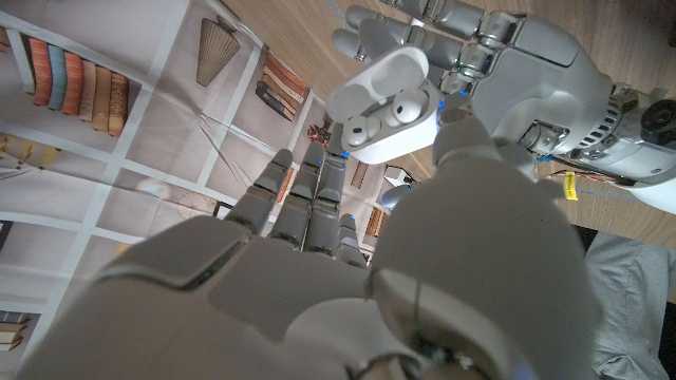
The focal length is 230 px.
<question>Tell me the distance between the point at <181, 45> and the point at <617, 314>.
a. 79.1 cm
b. 166.3 cm</question>
<answer>b.</answer>
<question>Tell me the distance between the point at <189, 15> and the point at <254, 22>.
a. 5.1 cm
b. 12.1 cm
c. 7.9 cm
d. 3.3 cm</question>
<answer>b.</answer>
<question>Tell me the distance between the point at <246, 41> and the point at <67, 61>.
a. 52.1 cm
b. 30.7 cm</question>
<answer>b.</answer>
<question>From the camera, how far is the point at <617, 314>?
a. 175.1 cm
b. 94.0 cm</question>
<answer>b.</answer>
<question>Which is further into the scene, the point at <254, 22> or the point at <507, 112>?
a. the point at <507, 112>
b. the point at <254, 22></question>
<answer>b.</answer>
<question>When you look at this picture and think about how far things are from the camera, which would you say is nearer, the point at <67, 61> or the point at <246, 41>?
a. the point at <67, 61>
b. the point at <246, 41></question>
<answer>a.</answer>
